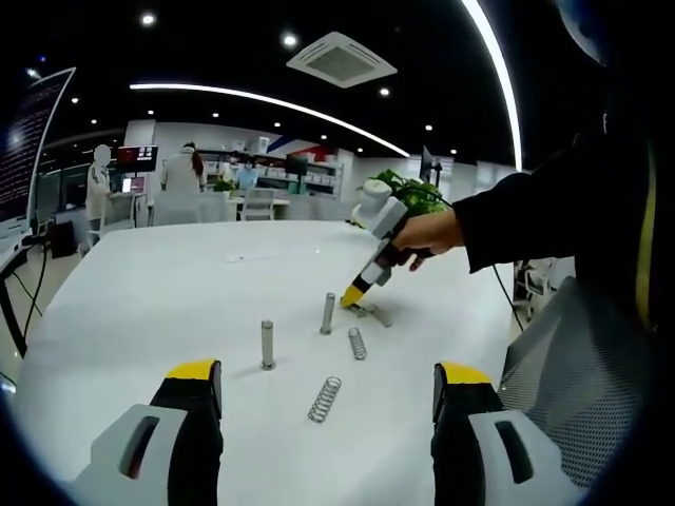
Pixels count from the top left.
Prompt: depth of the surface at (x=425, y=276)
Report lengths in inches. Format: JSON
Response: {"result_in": 23.9}

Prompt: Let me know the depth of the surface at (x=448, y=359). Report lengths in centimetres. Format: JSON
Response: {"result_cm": 25.5}

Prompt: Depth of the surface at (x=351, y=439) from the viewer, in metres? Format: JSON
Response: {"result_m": 0.144}

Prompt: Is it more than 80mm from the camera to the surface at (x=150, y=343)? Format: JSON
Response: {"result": true}

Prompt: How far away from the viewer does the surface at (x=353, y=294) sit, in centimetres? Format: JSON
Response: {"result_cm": 35.2}

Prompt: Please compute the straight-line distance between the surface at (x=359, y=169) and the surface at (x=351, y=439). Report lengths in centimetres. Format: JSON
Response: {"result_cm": 699.0}

